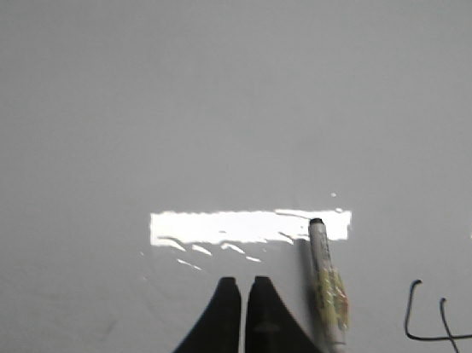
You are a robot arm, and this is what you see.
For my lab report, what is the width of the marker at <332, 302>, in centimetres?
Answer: 3 centimetres
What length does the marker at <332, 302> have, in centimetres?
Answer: 11 centimetres
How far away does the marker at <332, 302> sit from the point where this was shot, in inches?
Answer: 14 inches
